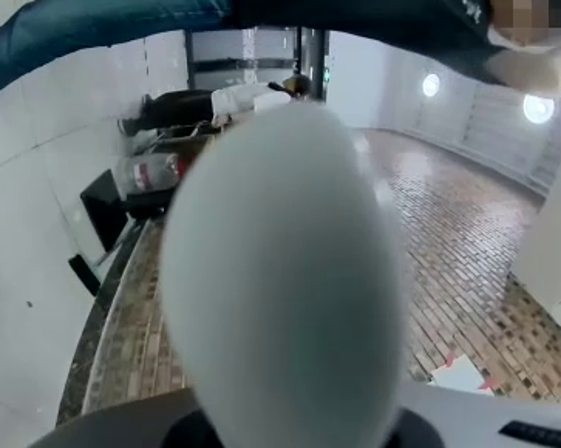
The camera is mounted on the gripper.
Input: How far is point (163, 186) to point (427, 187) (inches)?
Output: About 97.9 in
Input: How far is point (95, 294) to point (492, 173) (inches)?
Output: About 198.6 in
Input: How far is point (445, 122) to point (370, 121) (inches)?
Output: About 73.7 in
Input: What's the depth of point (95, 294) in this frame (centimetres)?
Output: About 99.3 cm
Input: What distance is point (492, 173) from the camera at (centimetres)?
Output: About 302.1 cm
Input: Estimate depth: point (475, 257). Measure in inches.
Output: About 49.2 in
